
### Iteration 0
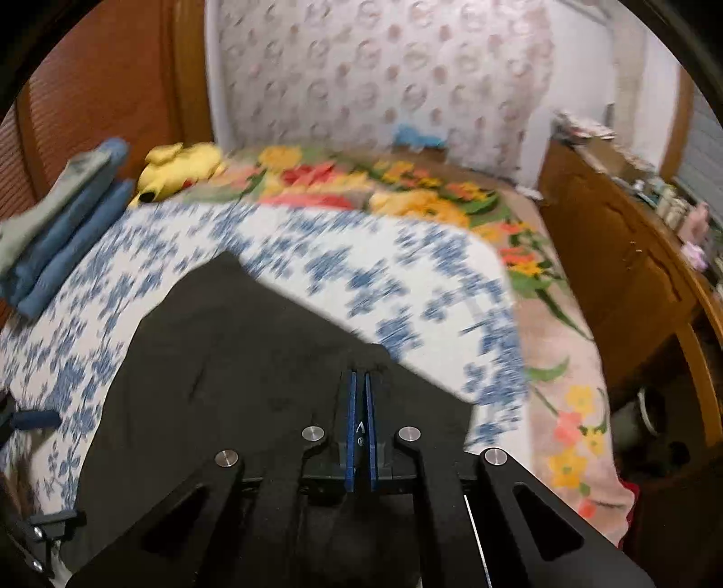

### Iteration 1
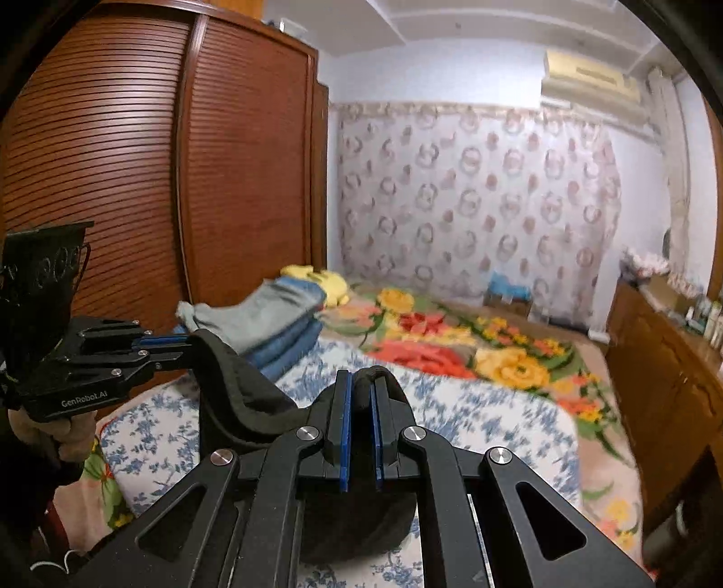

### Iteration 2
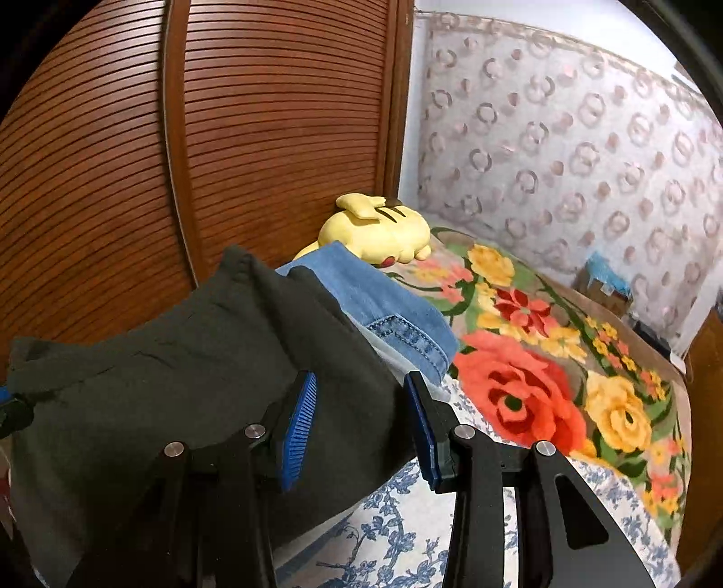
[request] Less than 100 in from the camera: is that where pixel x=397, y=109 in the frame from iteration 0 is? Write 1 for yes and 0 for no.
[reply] 1
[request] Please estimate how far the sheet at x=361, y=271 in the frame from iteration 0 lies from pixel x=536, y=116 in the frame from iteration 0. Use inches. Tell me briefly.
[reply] That's roughly 73.5 in.
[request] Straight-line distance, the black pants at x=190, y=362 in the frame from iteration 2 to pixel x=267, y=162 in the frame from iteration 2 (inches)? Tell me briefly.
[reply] About 28.3 in apart.
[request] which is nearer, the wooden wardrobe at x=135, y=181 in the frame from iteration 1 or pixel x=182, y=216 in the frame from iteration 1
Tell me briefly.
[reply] The wooden wardrobe at x=135, y=181 in the frame from iteration 1 is closer.
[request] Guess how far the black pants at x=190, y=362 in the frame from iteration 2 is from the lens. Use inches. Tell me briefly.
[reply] 6.1 in from the camera.
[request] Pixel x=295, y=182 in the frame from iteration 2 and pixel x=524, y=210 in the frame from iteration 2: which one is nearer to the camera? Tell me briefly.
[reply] Pretty sure it's pixel x=295, y=182 in the frame from iteration 2.
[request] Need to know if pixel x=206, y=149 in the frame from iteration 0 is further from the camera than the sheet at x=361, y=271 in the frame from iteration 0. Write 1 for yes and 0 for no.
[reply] 1
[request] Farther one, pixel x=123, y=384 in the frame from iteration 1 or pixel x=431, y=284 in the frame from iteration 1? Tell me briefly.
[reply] Farther: pixel x=431, y=284 in the frame from iteration 1
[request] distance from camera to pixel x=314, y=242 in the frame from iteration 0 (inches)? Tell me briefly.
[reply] About 12.0 in from the camera.
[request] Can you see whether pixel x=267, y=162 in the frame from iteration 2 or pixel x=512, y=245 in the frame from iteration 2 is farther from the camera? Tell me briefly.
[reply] Pixel x=512, y=245 in the frame from iteration 2 lies farther out.
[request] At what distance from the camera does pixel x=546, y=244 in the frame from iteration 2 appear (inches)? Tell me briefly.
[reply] That's 53.4 in.
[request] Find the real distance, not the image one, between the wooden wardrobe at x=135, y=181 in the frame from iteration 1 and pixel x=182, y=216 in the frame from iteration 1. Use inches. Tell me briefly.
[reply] About 8.5 in, straight-line.
